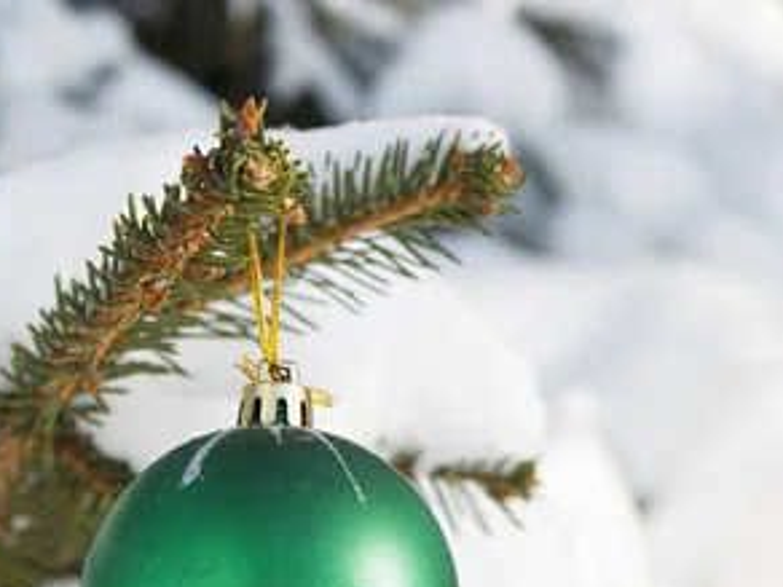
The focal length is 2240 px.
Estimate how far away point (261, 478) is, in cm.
34.8
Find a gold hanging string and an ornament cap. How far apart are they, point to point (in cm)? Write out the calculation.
Gold hanging string: at (261, 298), depth ≈ 36.5 cm
Ornament cap: at (280, 398), depth ≈ 37.1 cm
Difference across the image ≈ 1.6 cm
Depth difference = 37.1 - 36.5 = 0.6 cm
Total distance = √(difference across the image² + depth difference²) = √(1.6² + 0.6²) = 1.7 cm
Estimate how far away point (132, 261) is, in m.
0.349
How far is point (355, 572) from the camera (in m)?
0.346
